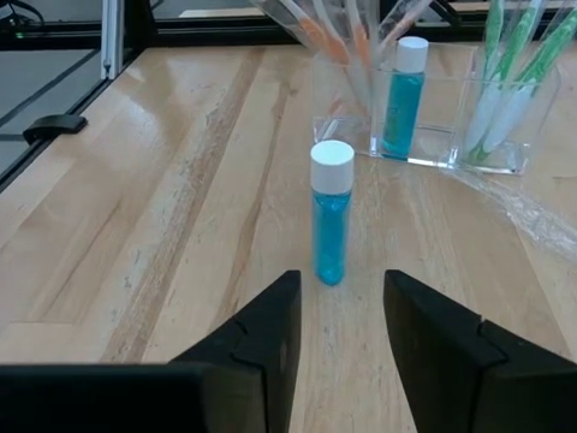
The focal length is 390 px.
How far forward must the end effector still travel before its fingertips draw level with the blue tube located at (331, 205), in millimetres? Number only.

95

